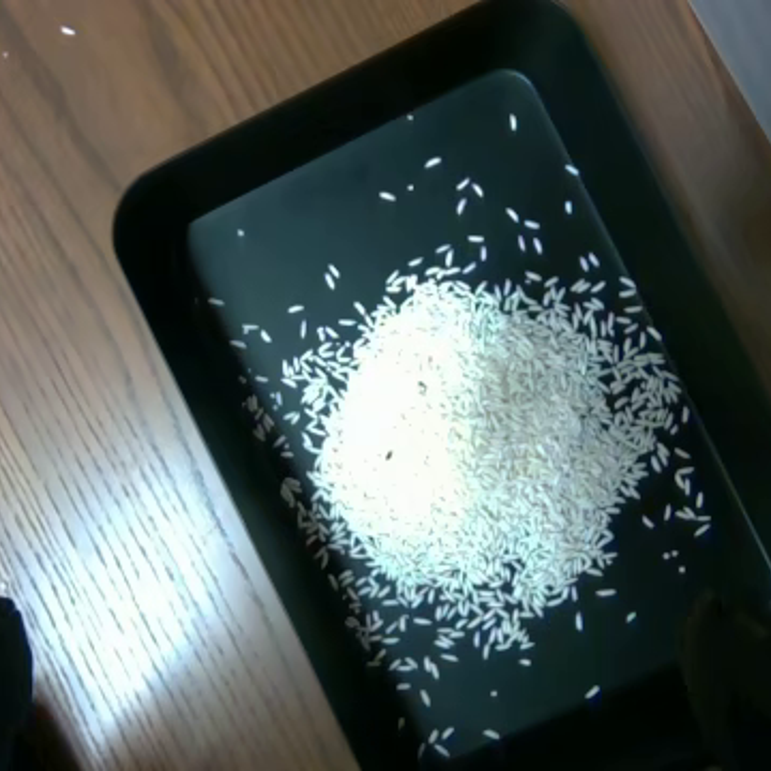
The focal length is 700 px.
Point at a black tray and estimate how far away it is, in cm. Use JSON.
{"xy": [255, 210], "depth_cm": 28.7}
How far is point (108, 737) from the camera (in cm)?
29.4
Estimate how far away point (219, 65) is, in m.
0.290
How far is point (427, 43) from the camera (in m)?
0.262
